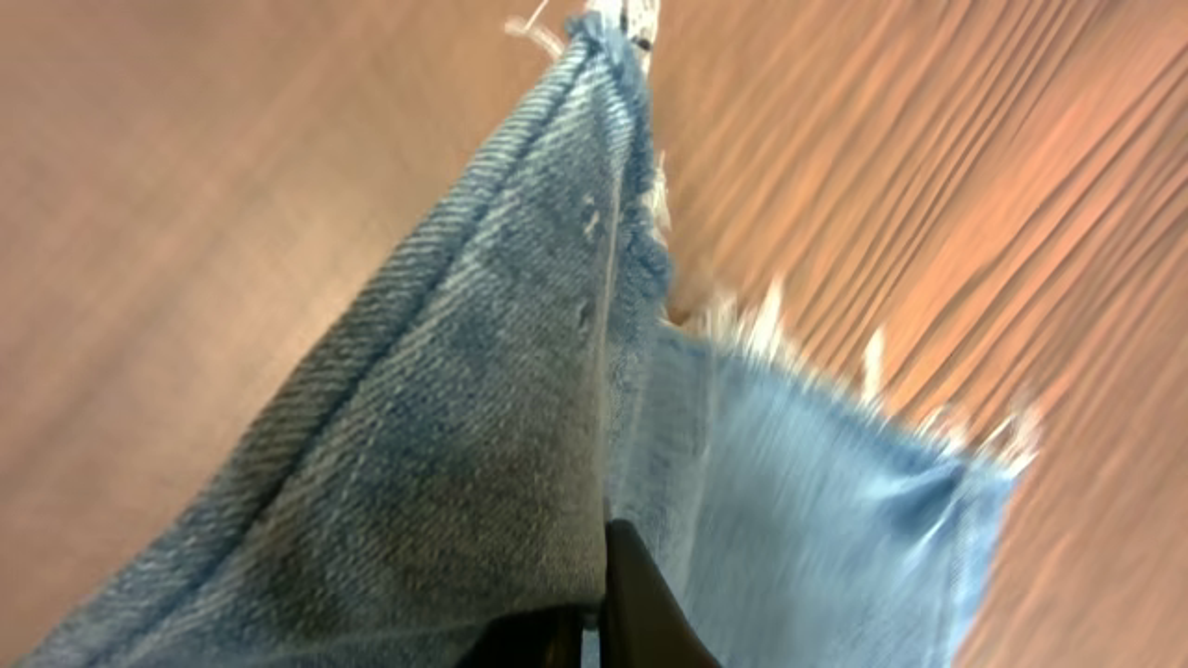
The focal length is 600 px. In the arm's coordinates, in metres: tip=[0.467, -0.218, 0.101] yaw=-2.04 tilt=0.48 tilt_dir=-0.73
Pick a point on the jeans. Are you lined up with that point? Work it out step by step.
Jeans: at (745, 457)
Where the gripper would land: (546, 447)
Error right in the picture ~ 0.067 m
Error up in the picture ~ -0.004 m
Picture right, in the arm's axes = (cos(yaw), sin(yaw)) = (cos(-2.04), sin(-2.04)) = (-0.452, -0.892)
Picture up, in the arm's axes = (-sin(yaw), cos(yaw)) = (0.892, -0.452)
Move = error right * picture right + error up * picture up = 0.067 * (-0.452, -0.892) + (-0.004) * (0.892, -0.452) = (-0.034, -0.058) m
Goal = tip + move = (0.467, -0.218) + (-0.034, -0.058) = (0.433, -0.276) m
Length of the move = sqrt((-0.034)**2 + (-0.058)**2) = 0.067 m
Lined up (within 0.02 m)? 0.067 >= 0.02, so no
